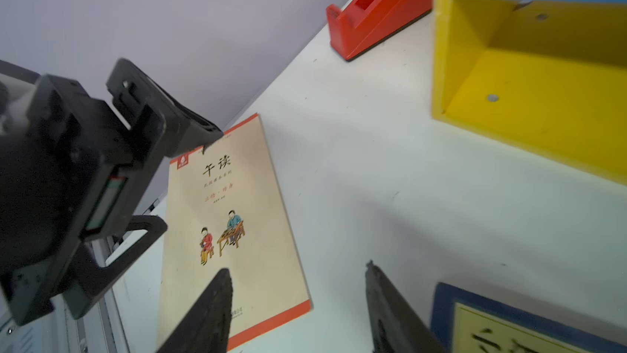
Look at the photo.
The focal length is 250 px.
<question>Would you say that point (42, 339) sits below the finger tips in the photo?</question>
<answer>yes</answer>
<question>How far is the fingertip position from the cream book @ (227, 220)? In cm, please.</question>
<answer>23.0</answer>
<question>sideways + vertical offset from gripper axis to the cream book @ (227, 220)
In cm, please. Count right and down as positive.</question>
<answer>-8.6, 13.1</answer>
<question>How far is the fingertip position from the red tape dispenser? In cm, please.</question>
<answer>38.3</answer>
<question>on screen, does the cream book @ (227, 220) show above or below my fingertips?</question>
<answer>above</answer>
